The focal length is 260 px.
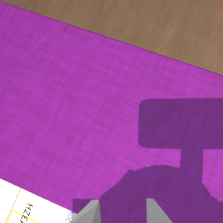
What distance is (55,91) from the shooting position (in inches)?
10.71

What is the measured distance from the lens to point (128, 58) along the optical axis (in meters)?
0.257

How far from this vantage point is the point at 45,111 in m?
0.269

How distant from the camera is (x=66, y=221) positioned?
9.09 inches

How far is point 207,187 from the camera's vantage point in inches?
7.89

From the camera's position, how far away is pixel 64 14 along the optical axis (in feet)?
3.839

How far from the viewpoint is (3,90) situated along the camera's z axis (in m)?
0.293

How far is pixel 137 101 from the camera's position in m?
0.241

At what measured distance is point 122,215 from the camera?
0.710 feet
